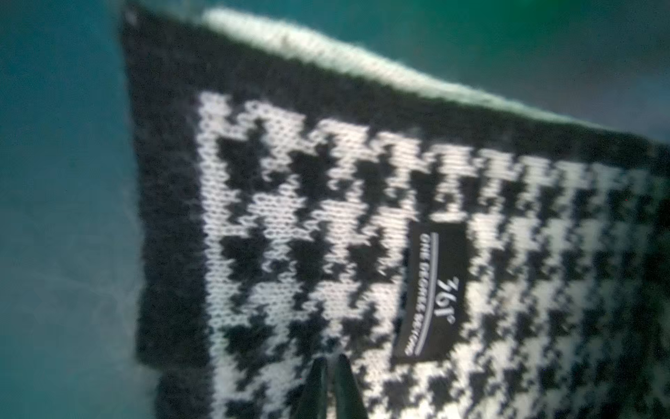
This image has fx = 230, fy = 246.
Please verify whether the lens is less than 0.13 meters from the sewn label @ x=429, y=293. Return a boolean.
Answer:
true
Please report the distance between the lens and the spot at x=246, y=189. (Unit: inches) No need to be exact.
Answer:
approximately 3 inches
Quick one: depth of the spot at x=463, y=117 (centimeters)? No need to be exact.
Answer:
approximately 9 centimeters
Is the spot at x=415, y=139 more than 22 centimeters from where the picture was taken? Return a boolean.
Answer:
false
